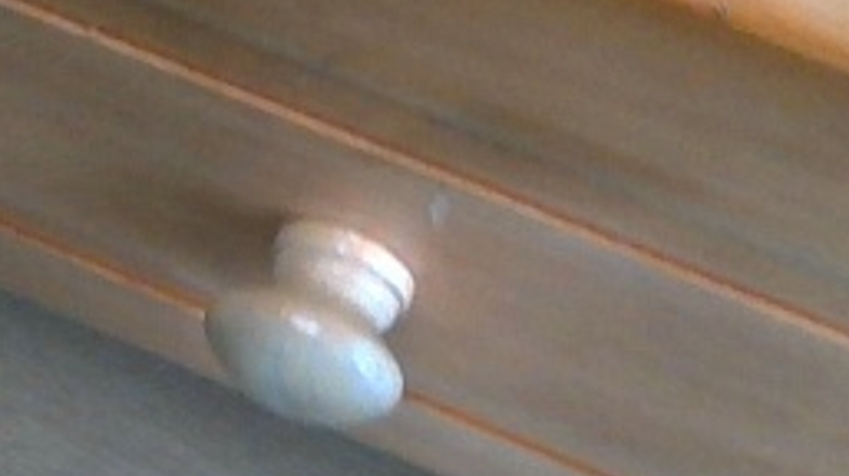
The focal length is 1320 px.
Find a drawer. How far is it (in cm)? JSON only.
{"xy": [797, 467], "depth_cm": 16.4}
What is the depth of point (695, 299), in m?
0.139
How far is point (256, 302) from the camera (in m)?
0.153
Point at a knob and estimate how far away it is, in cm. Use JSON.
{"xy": [298, 338], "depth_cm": 15.1}
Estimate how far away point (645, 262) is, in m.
0.136
